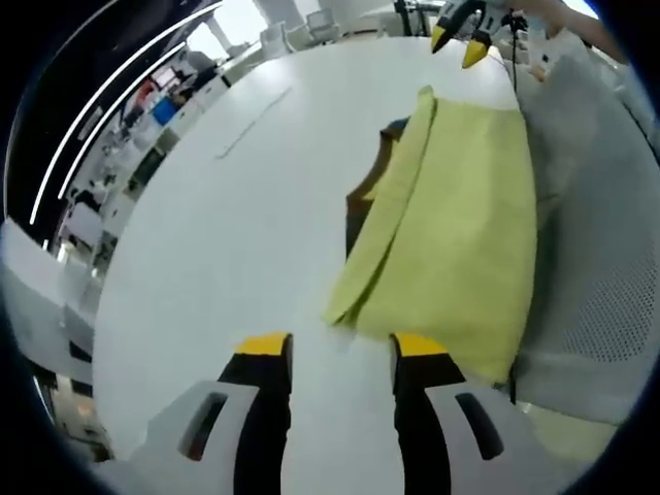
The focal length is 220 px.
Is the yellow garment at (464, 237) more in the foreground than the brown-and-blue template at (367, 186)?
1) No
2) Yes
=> 2
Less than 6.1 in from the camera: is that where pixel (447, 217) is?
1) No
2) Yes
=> 1
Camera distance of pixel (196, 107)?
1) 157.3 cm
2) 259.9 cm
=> 1
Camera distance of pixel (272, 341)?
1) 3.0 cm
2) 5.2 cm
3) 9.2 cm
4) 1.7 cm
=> 3
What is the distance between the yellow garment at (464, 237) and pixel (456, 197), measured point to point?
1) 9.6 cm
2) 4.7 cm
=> 2
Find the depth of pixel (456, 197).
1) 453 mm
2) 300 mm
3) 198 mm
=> 3
